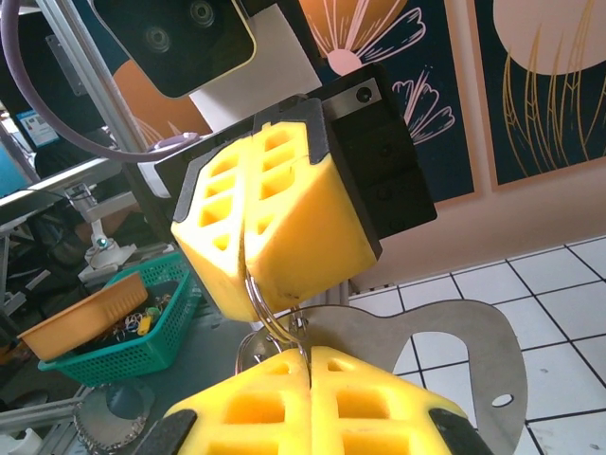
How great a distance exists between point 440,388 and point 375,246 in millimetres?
474

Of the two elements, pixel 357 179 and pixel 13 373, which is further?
pixel 13 373

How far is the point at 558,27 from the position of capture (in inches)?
22.84

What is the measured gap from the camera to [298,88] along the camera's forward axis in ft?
0.684

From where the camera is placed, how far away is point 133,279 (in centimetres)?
79.9

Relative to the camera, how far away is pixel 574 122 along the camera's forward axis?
640 millimetres

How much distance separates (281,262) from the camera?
0.290ft

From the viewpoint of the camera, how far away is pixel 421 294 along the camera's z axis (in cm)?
67.9

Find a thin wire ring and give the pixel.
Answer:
[258,301]

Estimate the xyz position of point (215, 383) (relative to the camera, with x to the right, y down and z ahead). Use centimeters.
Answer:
(-15.4, 26.7, 65.6)

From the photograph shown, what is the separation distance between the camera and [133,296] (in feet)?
2.558

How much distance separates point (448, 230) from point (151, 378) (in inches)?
25.63

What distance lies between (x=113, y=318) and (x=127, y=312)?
0.135ft

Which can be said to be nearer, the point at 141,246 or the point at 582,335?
the point at 582,335

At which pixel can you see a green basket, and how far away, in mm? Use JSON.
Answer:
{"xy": [124, 332], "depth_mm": 707}

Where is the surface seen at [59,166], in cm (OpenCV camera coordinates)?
(-52.6, -14.0, 80.0)

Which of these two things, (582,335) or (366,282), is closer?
(582,335)

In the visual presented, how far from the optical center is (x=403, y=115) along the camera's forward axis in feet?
2.143
